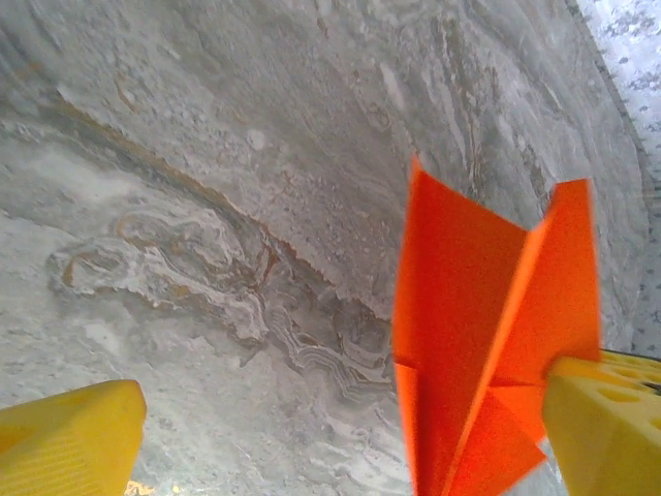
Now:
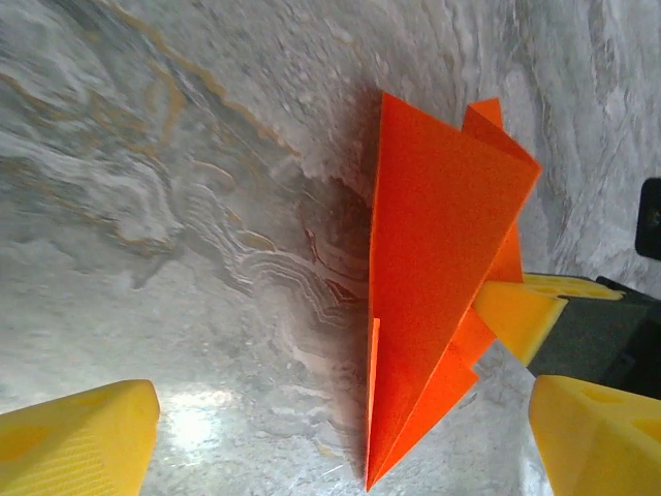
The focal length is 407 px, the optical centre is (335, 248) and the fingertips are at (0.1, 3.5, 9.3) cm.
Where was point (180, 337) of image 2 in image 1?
[260, 400]
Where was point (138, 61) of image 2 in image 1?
[257, 241]
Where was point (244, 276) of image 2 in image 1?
[299, 362]
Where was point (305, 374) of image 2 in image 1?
[332, 435]
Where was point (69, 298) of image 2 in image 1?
[208, 371]
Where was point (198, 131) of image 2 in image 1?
[281, 275]
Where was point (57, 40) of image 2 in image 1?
[223, 235]
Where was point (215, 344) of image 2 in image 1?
[279, 407]
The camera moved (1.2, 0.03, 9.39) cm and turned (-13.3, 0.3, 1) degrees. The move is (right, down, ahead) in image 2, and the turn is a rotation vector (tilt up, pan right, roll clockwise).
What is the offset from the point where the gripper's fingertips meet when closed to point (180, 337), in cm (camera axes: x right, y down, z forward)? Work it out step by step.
Same point in image 1: (260, 400)
Lens distortion: small
Corrected for the turn = (260, 400) rotated by (13.3, -0.3, -1) degrees = (264, 301)
Disparity in x = 264 - 180 = 84 px
Pixels from centre = 264 - 335 = -71 px
Depth = (focal length · move right - pixels from centre · move ahead) / disparity = (407 · 1.2 - (-71) · 9.39) / 84 = (488.4 - (-666.69)) / 84 = 1155.09 / 84 = 13.8 cm
Right of the camera = (x - centre x) · depth / focal length = (180 - 335) · 13.8 / 407 = -5.3 cm
Down from the camera = (y - centre y) · depth / focal length = (337 - 248) · 13.8 / 407 = 3.0 cm
From the fingertips = (right, down, depth) - fingertips = (-5.3, 3.0, 13.8) - (0.1, 3.5, 9.3) = (-5.4, -0.5, 4.5) cm
Would closing now pinch that exact spot? no
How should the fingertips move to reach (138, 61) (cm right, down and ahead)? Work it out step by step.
Same point in image 1: (257, 241)
Lens distortion: small
Corrected for the turn = (257, 241) rotated by (13.3, -0.3, -1) degrees = (251, 146)
Disparity in x = 251 - 138 = 113 px
Pixels from centre = 251 - 335 = -84 px
Depth = (focal length · move right - pixels from centre · move ahead) / disparity = (407 · 1.2 - (-84) · 9.39) / 113 = (488.4 - (-788.76)) / 113 = 1277.16 / 113 = 11.3 cm
Right of the camera = (x - centre x) · depth / focal length = (138 - 335) · 11.3 / 407 = -5.5 cm
Down from the camera = (y - centre y) · depth / focal length = (61 - 248) · 11.3 / 407 = -5.2 cm
From the fingertips = (right, down, depth) - fingertips = (-5.5, -5.2, 11.3) - (0.1, 3.5, 9.3) = (-5.6, -8.7, 2.0) cm
Would closing now pinch that exact spot? no
